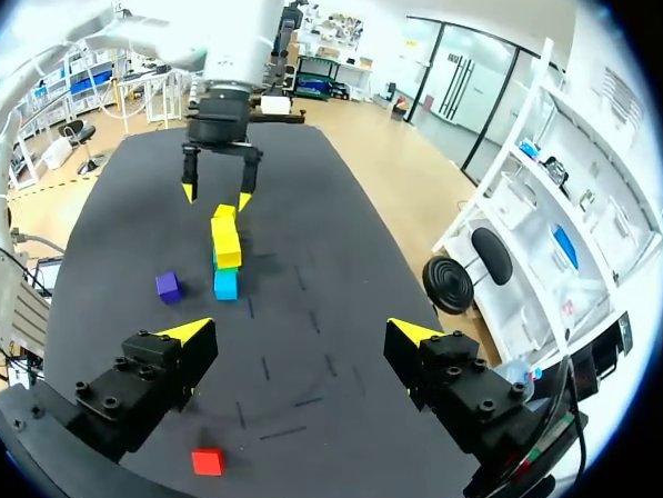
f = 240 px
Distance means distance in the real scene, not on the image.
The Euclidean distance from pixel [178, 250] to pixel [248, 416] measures 274 mm.
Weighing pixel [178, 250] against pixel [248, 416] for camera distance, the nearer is pixel [248, 416].
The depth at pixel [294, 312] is 323 mm.
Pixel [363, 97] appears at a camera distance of 3875 mm.
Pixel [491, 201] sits 1161 mm from the camera.
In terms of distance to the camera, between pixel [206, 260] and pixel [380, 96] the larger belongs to pixel [380, 96].
